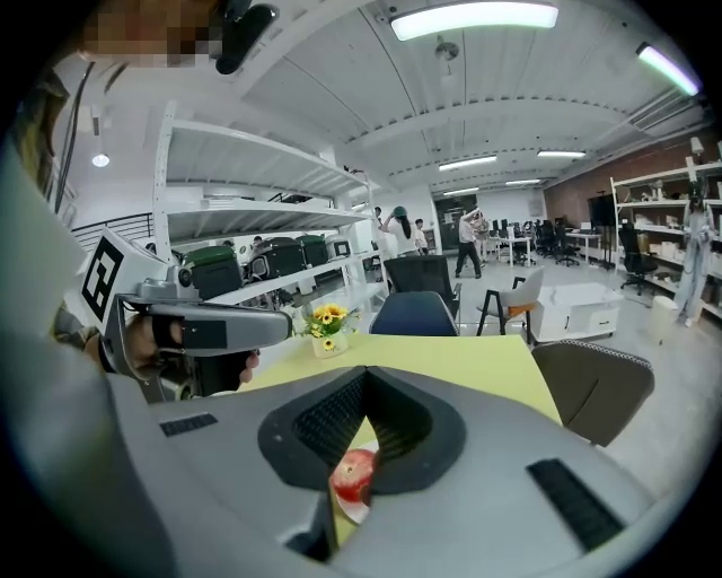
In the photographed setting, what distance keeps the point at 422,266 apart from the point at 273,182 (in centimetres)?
152.5

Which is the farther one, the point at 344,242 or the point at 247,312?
the point at 344,242

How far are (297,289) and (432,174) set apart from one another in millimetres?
4991

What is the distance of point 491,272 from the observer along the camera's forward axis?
139.74 inches

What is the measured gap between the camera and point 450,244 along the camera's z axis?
5221 millimetres

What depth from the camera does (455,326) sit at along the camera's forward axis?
2.389ft

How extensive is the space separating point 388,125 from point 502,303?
9.422ft

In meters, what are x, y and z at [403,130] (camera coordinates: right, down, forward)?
(0.582, -2.346, 2.043)

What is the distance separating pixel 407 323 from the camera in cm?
83.0

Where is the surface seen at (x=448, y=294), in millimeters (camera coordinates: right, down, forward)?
(624, 71, 1202)

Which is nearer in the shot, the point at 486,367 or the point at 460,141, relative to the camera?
the point at 486,367

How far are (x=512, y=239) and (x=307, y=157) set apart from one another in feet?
14.677

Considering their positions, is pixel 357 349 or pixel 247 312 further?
pixel 357 349

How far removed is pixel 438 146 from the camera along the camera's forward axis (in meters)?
2.752

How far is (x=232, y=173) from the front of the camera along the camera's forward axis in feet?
3.144

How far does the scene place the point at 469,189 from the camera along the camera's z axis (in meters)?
4.529

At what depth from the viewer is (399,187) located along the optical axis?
201.98 inches
